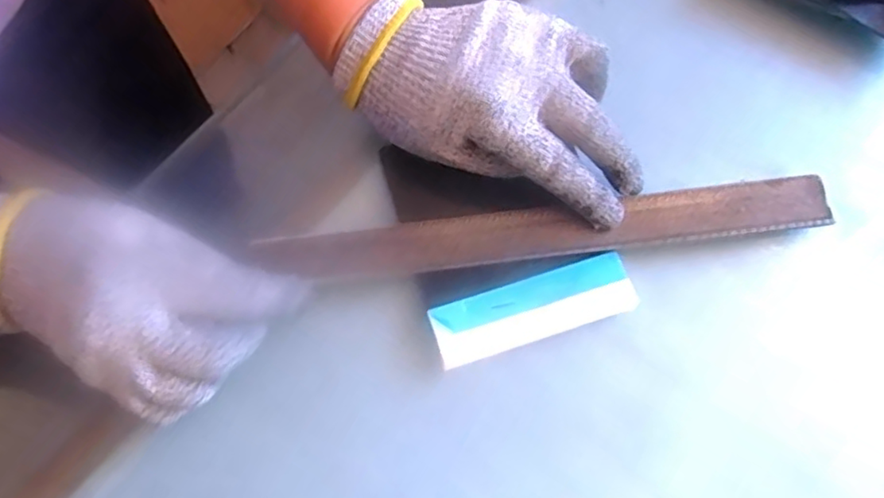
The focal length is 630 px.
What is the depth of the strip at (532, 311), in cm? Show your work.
Edges: (431, 327), (622, 264)
True span ~ 10.1 cm
Span in pixels = sqrt((622 - 431)**2 + (327 - 264)**2) = 201 px
Depth = focal length * true span / span in pixels = 630 * 10.1 / 201 = 31.7 cm
